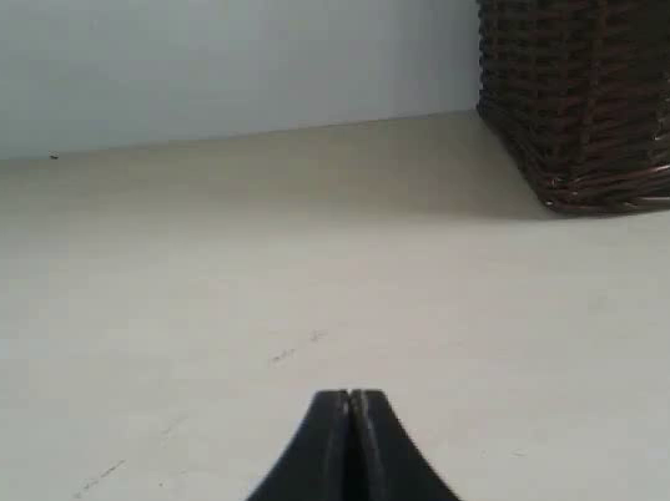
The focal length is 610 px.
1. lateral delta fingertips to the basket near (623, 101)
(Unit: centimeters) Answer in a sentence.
The arm's lateral step to align the jaws with the basket near (623, 101) is 18.1 centimetres to the right.
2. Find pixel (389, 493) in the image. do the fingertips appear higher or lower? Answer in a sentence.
In the image, the fingertips appear higher than pixel (389, 493).
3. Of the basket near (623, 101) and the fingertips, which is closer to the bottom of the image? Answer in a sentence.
The fingertips are closer to the bottom edge than the basket near (623, 101).
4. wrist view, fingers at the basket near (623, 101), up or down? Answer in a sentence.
Judging by the wrist camera, the tool tip reaches alignment with the basket near (623, 101) by moving up.
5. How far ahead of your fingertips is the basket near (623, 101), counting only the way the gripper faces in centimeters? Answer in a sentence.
The forward distance from the fingertips along the tool axis to the basket near (623, 101) is 32.2 centimetres.
